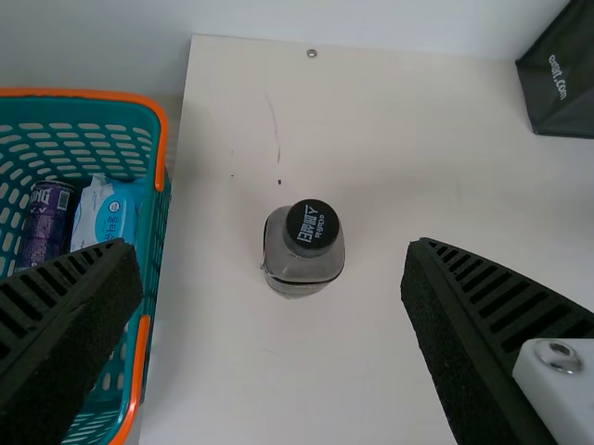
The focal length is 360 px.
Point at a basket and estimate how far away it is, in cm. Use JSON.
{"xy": [60, 134], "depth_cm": 45.8}
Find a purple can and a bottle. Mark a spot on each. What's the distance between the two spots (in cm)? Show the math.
Purple can: at (52, 203), depth ≈ 49.0 cm
Bottle: at (303, 240), depth ≈ 24.5 cm
Offset across the image ≈ 34.1 cm
Depth offset = 49.0 − 24.5 = 24.5 cm
Distance = √(offset across the image² + depth offset²) = √(34.1² + 24.5²) = 42.0 cm
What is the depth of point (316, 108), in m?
0.48
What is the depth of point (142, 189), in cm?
52.3
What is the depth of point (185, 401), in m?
0.35
